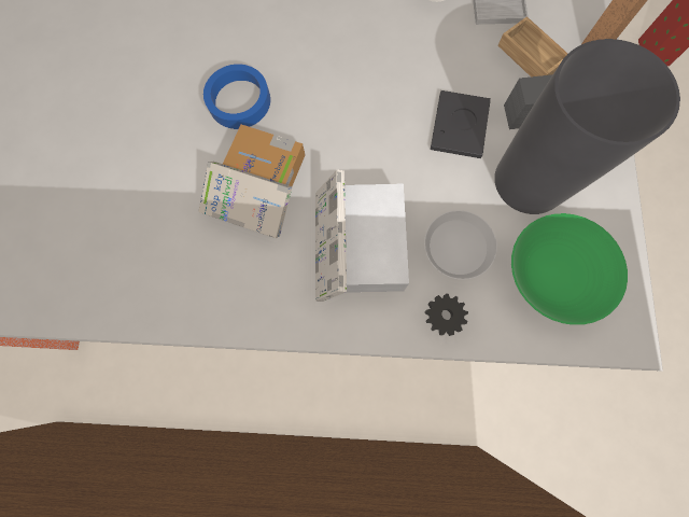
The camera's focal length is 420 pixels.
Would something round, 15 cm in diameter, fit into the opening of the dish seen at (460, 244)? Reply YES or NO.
NO.

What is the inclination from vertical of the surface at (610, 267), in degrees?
40 degrees.

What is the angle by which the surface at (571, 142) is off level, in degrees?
89 degrees.

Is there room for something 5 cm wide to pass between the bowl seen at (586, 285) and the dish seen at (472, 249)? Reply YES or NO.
NO.

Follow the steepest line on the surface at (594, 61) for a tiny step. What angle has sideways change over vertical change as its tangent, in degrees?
1 degree.

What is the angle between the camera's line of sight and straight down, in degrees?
14 degrees.

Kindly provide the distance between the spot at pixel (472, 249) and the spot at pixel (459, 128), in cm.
19 cm.

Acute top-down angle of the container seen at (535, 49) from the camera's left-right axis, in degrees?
52 degrees.

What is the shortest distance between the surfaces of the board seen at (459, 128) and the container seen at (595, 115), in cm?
3 cm.

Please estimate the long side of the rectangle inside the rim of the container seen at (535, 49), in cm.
9 cm.

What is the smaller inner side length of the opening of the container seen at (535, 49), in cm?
4 cm.

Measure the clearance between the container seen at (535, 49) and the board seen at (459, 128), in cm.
8 cm.

